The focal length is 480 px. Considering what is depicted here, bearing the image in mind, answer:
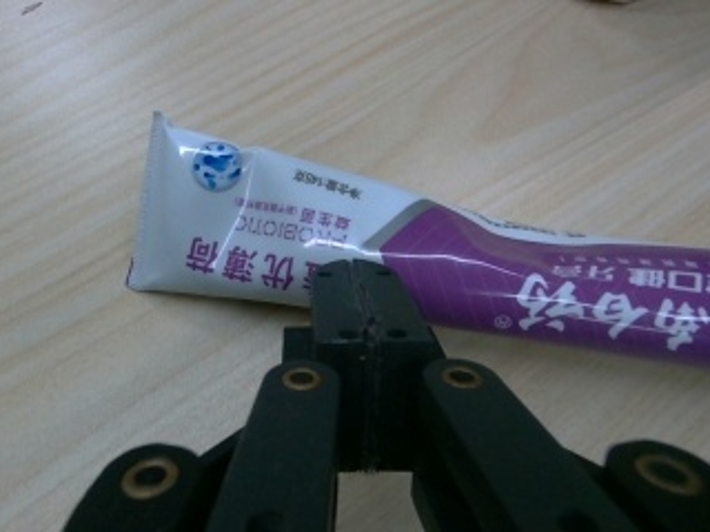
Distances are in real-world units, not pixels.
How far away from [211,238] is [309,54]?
0.281 ft

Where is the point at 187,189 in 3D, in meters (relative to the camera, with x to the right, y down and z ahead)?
(-0.043, -0.020, 0.120)

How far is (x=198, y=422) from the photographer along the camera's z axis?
4.43 inches

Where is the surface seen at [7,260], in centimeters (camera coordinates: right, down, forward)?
(-9.9, -0.2, 12.9)

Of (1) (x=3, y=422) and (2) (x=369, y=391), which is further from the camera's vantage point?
(1) (x=3, y=422)

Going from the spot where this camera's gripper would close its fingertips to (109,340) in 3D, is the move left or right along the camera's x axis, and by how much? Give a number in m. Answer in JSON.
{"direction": "left", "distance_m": 0.063}

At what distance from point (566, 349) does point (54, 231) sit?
0.473 feet

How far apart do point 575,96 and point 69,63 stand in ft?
0.57

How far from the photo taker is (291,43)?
6.69 inches

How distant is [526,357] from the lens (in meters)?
0.12

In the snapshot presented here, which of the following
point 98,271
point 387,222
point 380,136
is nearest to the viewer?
point 387,222

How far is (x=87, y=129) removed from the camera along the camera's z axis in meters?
0.15

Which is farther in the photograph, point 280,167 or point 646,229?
point 646,229

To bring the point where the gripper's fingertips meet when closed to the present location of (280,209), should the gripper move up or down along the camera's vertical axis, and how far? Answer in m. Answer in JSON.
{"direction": "up", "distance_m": 0.019}

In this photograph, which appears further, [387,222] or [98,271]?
[98,271]

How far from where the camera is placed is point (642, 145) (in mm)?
155

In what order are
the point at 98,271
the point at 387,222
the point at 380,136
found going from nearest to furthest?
1. the point at 387,222
2. the point at 98,271
3. the point at 380,136

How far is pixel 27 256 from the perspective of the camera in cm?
13.0

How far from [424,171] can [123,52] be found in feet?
0.38

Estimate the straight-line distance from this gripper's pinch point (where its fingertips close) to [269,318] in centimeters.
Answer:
2.6

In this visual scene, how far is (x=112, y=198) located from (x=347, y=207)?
8.1 centimetres

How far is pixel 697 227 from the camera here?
0.467 ft

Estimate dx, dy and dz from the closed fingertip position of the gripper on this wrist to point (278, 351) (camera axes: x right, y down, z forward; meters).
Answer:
(-0.019, 0.014, 0.007)

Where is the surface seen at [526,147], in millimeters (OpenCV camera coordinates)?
(52, -36, 153)

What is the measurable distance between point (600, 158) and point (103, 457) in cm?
16.0

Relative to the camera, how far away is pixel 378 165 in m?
0.15

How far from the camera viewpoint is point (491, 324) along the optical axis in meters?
0.10
